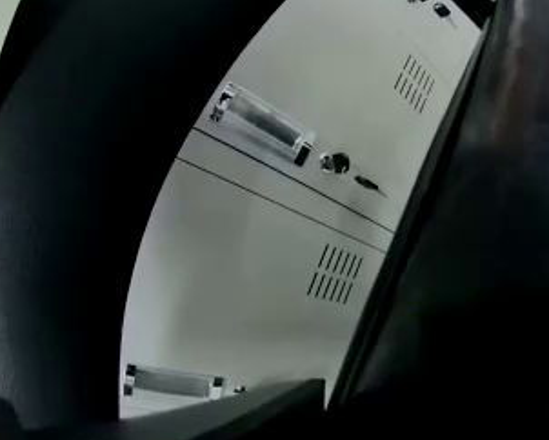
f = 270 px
### Which object has the greater depth, the spot at [448, 70] or the spot at [200, 180]? Tell me briefly.
The spot at [448, 70].

### Between the spot at [335, 235] and the spot at [189, 177], what's closest to the camera? Tell me briefly.
The spot at [189, 177], I think.

### The spot at [459, 55] and the spot at [339, 26]: which one is nearer to the camera? Answer in a sentence.
The spot at [339, 26] sits closer.

